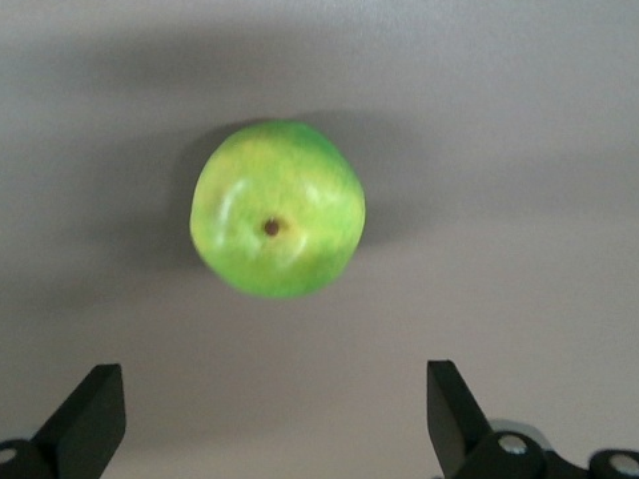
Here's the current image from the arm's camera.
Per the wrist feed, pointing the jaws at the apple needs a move up.
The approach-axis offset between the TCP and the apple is 2.5 inches.
